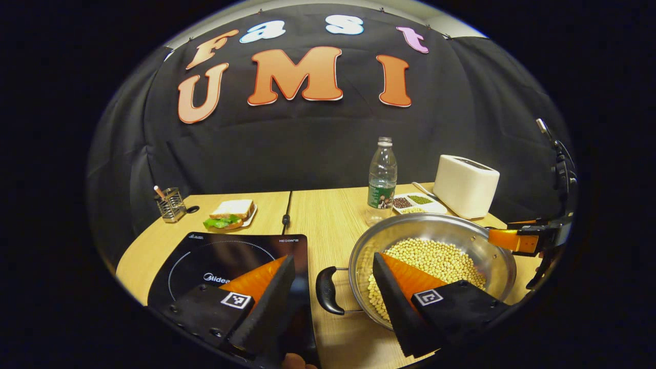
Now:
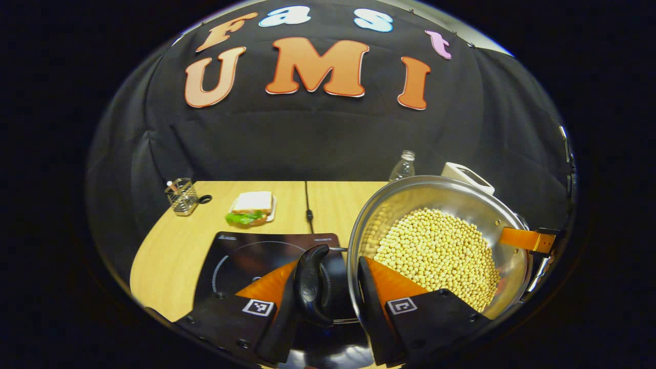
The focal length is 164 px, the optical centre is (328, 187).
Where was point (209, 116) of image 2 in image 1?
[199, 131]
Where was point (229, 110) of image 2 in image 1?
[217, 124]
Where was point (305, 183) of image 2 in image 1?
[291, 193]
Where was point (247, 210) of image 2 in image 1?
[223, 215]
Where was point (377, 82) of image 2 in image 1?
[355, 83]
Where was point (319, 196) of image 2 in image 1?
[303, 204]
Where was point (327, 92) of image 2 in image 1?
[305, 98]
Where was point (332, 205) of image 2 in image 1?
[314, 211]
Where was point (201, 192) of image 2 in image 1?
[191, 204]
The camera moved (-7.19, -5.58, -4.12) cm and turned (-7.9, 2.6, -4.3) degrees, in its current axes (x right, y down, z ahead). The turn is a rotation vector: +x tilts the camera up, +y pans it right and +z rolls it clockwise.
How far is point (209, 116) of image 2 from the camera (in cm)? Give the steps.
Same point in image 1: (199, 131)
Lens distortion: too large to triangulate
Depth by eye ≈ 48.6 cm
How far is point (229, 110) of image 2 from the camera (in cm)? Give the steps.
Same point in image 1: (217, 124)
Lens distortion: too large to triangulate
Depth by eye ≈ 49.4 cm
